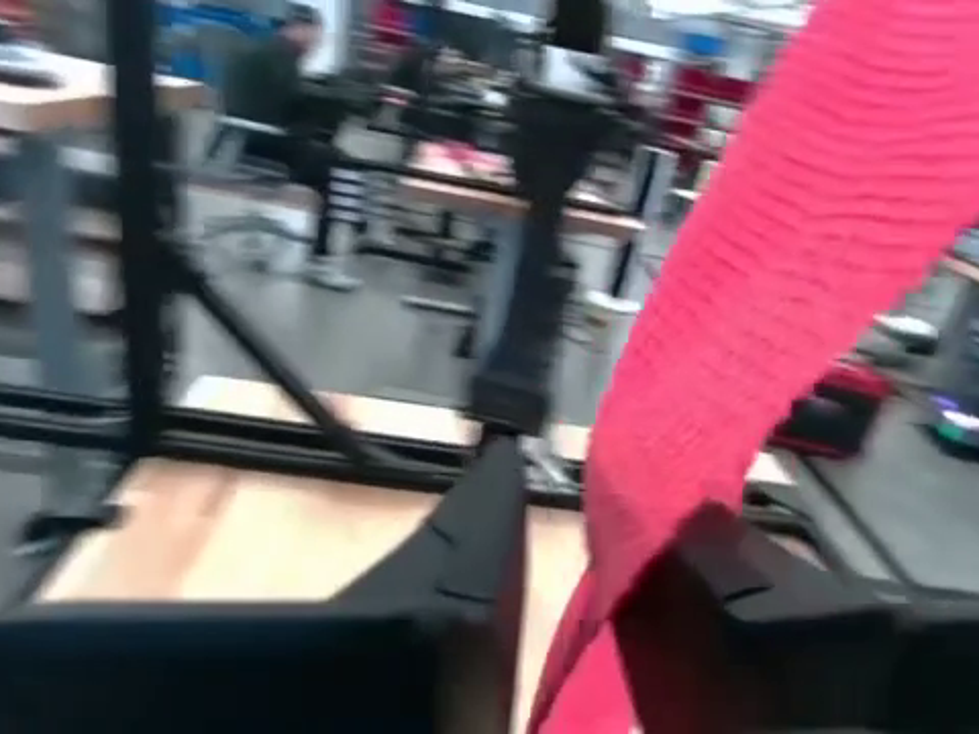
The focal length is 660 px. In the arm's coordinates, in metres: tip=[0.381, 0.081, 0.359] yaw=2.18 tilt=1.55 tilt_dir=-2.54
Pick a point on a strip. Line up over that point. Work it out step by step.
Strip: pixel (763, 266)
Spot straight below the gripper: below the picture
Error right in the picture ≈ 0.011 m
Error up in the picture ≈ -0.027 m (measured in the arm's xy plane; from this camera angle, the point appears above the landing spot)
Picture right, in the arm's axes = (cos(yaw), sin(yaw)) = (cos(2.18), sin(2.18)) = (-0.572, 0.820)
Picture up, in the arm's axes = (-sin(yaw), cos(yaw)) = (-0.820, -0.572)
Move = error right × picture right + error up × picture up = 0.011 × (-0.572, 0.820) + (-0.027) × (-0.820, -0.572) = (0.016, 0.024) m
Target = tip + move = (0.381, 0.081) + (0.016, 0.024) = (0.397, 0.105) m
Distance to move = √(0.016² + 0.024²) = 0.029 m
Lined up before the move (within 0.02 m)? 0.029 ≥ 0.02, so no
